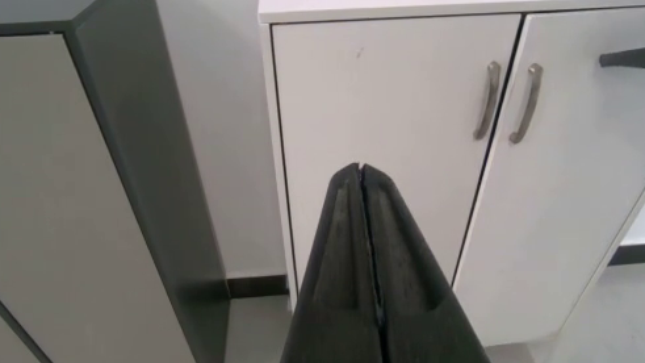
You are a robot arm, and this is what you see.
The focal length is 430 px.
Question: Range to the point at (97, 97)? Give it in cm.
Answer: Its depth is about 45.3 cm.

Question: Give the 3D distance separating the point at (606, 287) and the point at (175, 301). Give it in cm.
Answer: Straight line: 99.6 cm.

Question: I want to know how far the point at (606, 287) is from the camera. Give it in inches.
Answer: About 40.4 in from the camera.

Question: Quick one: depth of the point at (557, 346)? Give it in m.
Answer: Estimated at 0.931 m.

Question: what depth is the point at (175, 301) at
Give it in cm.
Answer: Depth: 66.1 cm.

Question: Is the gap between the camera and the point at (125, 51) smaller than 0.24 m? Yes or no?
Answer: No.

